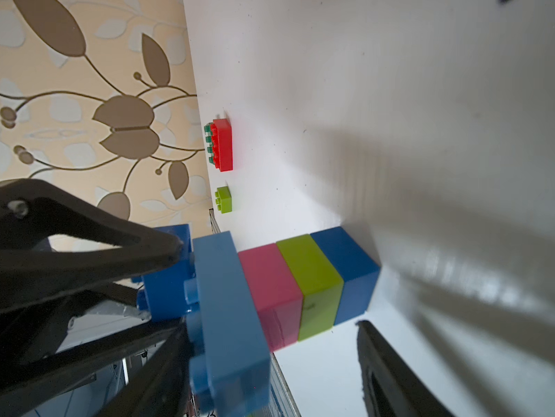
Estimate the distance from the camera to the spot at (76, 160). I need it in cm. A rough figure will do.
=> Around 60 cm
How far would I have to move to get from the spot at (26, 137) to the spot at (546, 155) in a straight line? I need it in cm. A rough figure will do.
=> Around 85 cm
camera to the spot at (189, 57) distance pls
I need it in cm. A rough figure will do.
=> Around 65 cm
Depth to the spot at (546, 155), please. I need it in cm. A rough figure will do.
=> Around 5 cm
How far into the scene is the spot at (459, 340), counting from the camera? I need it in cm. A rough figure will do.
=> Around 8 cm
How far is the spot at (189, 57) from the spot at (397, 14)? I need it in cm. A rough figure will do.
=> Around 73 cm
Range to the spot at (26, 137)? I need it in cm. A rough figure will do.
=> Around 55 cm
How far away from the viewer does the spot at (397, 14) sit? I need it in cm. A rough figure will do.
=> Around 7 cm
